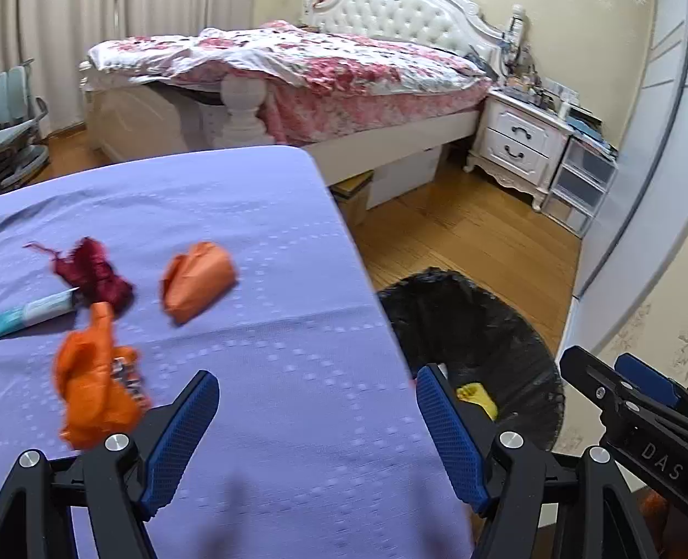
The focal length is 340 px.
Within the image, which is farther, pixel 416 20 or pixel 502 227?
pixel 416 20

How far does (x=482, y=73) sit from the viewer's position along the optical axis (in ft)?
4.838

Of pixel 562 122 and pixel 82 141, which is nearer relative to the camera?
pixel 562 122

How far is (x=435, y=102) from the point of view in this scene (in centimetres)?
121.9

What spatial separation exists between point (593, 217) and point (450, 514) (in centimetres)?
203.6

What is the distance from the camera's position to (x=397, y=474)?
13.0 centimetres

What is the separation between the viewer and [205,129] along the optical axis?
787 mm

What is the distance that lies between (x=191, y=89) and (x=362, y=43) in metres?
1.413

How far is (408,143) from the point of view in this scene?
1.262 m

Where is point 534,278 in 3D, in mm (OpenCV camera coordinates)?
(810, -10, 1267)

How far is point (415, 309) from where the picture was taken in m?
0.413

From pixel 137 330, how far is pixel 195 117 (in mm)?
813

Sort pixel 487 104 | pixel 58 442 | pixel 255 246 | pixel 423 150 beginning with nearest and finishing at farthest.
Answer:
pixel 58 442, pixel 255 246, pixel 423 150, pixel 487 104

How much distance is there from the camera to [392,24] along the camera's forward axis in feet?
6.414

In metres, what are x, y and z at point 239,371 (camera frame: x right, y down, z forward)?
(-0.052, 0.046, 0.159)

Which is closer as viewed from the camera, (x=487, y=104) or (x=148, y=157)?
(x=148, y=157)

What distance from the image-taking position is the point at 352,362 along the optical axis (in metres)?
0.171

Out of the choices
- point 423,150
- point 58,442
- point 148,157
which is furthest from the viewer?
point 423,150

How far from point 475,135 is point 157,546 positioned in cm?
222.4

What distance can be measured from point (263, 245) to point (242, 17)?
3.406 meters

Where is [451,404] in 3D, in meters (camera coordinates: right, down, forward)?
(0.032, 0.035, 0.089)

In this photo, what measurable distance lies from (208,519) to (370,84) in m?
0.988

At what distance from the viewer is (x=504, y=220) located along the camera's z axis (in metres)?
1.568
